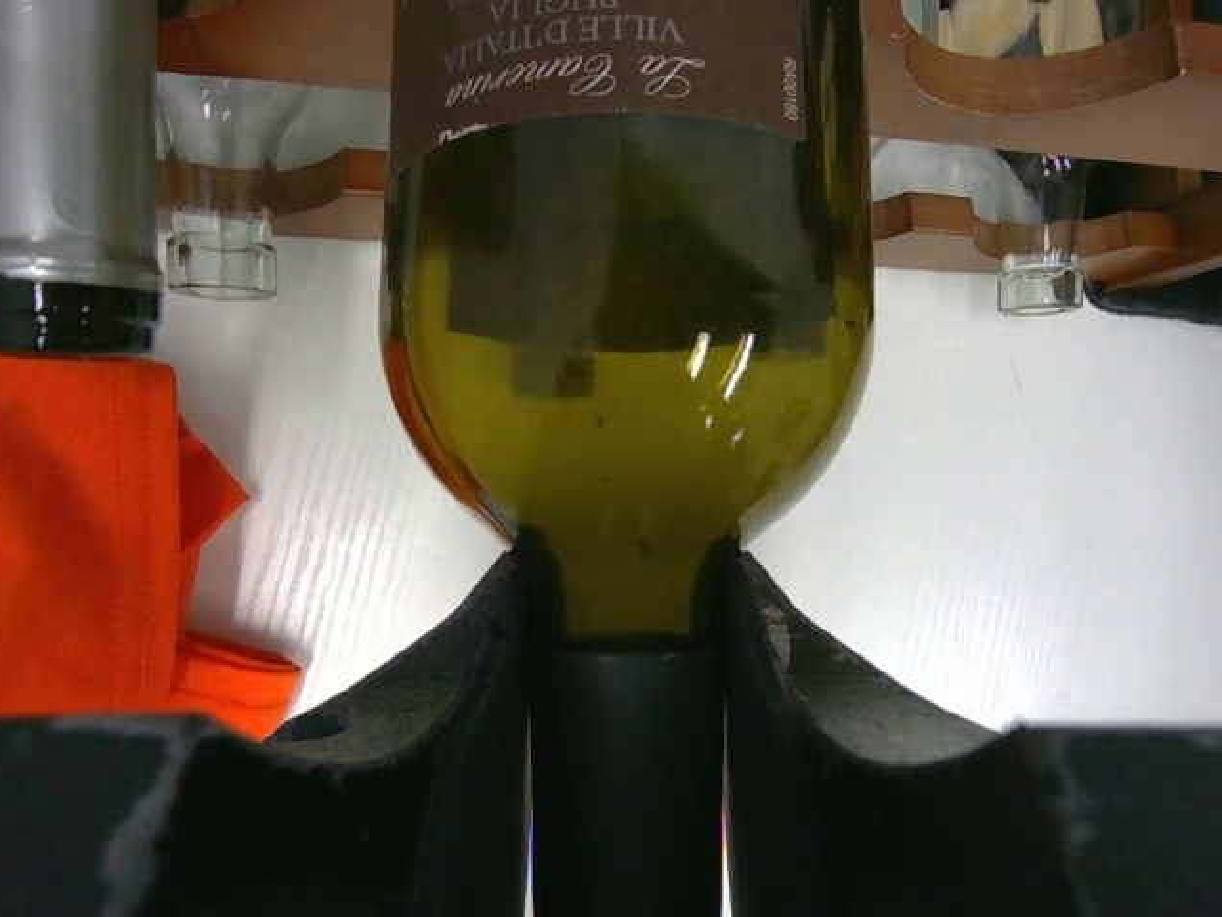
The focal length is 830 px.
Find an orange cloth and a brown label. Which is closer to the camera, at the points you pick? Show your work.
Orange cloth: pixel (29, 495), depth: about 20.3 cm
Brown label: pixel (501, 62), depth: about 10.1 cm
Depths: 10.1 < 20.3
Closer: brown label
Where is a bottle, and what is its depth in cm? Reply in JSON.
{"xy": [625, 316], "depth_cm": 10.1}
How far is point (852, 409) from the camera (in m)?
0.124
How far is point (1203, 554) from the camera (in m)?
0.369
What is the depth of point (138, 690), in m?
0.220
